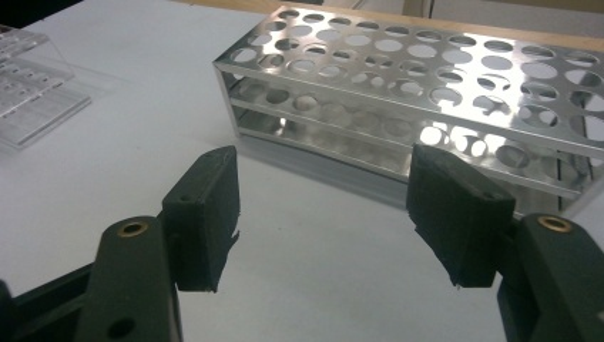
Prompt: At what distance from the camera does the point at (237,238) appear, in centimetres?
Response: That's 20.6 centimetres.

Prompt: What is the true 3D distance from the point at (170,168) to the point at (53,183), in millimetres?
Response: Roughly 97 millimetres.

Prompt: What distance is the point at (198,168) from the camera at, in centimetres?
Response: Somewhere near 8.9 centimetres.

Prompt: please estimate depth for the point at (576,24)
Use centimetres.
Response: Depth: 167.2 centimetres.

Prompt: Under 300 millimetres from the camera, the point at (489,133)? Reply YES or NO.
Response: YES

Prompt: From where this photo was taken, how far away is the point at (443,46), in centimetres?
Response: Looks like 21.2 centimetres.

